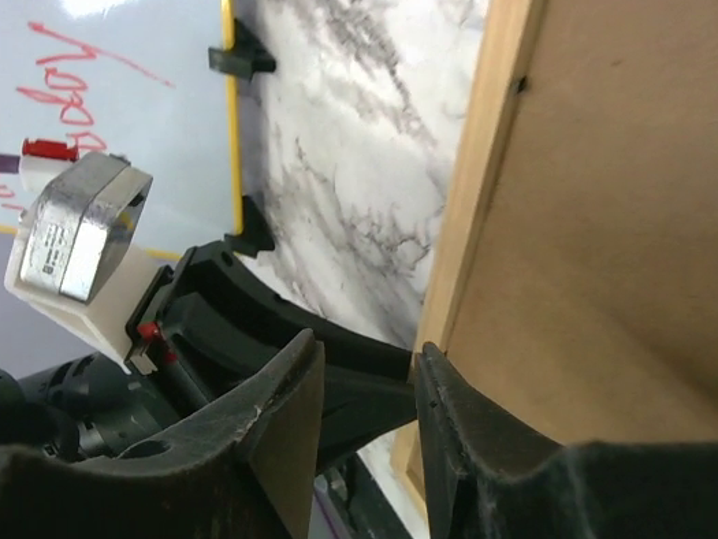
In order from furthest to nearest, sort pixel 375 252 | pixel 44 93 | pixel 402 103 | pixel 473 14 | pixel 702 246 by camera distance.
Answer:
pixel 44 93 > pixel 375 252 > pixel 402 103 > pixel 473 14 > pixel 702 246

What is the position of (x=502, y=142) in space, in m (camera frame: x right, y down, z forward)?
(0.046, -0.041, 0.171)

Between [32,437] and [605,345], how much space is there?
221 mm

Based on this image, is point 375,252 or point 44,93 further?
point 44,93

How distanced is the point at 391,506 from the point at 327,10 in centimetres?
31.8

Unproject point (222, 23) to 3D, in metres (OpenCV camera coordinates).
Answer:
(-0.085, -0.153, 0.341)

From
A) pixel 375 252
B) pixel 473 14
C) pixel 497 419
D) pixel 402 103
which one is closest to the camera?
pixel 497 419

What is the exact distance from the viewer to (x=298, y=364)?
0.404 ft

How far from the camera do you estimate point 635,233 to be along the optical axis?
13.8 cm

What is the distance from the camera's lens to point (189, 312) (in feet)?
0.687

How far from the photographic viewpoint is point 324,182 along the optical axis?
0.327 metres

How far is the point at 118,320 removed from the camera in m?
0.210

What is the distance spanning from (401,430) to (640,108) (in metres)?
0.219

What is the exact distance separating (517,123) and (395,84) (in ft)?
0.266

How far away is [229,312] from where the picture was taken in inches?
9.64

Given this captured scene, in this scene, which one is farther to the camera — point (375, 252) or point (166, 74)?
point (166, 74)

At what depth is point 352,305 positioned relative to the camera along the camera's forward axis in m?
0.340

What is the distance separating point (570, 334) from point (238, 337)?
0.428ft

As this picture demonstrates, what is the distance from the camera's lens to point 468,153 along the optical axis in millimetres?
184

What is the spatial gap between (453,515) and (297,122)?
1.012 feet

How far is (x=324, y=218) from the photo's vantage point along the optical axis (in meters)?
0.343

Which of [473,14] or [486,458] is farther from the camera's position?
[473,14]

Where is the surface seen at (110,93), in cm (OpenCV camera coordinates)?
(-17.2, -12.2, 38.1)
